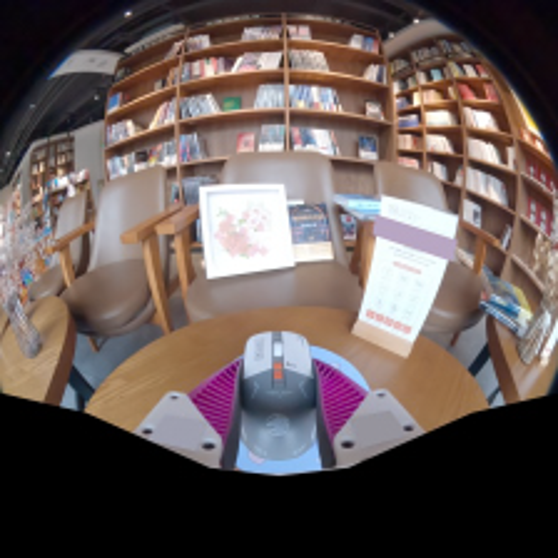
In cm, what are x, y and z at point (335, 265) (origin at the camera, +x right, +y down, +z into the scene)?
(19.2, -4.4, 73.4)

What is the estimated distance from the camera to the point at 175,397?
0.298 feet

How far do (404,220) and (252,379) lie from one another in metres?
0.236

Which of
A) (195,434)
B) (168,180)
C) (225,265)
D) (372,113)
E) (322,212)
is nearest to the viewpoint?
(195,434)

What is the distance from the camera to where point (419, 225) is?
0.701 feet

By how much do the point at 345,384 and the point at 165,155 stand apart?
1964 mm

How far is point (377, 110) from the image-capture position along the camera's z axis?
1246 mm

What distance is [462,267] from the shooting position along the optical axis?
0.750 metres

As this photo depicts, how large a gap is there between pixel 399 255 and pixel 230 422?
261mm

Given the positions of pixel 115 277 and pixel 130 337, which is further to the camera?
pixel 130 337

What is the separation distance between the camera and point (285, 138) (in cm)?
139.8

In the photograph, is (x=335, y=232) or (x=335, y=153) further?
(x=335, y=153)

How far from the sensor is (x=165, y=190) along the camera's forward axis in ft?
2.570

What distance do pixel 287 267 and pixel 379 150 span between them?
168.3 cm

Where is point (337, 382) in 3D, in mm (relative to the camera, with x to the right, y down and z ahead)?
(35, 62, 116)

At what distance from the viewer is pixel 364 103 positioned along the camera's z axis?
54.04 inches

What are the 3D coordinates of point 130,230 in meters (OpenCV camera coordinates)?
(-0.433, -0.139, 0.516)

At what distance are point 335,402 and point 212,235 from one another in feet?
2.035

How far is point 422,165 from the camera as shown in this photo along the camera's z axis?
227.4cm

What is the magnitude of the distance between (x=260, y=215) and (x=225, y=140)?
4.575 feet

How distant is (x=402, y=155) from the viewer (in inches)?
106.66

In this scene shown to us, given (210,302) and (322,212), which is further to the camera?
(322,212)

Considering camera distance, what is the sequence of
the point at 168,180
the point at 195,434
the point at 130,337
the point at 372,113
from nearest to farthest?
the point at 195,434
the point at 130,337
the point at 372,113
the point at 168,180
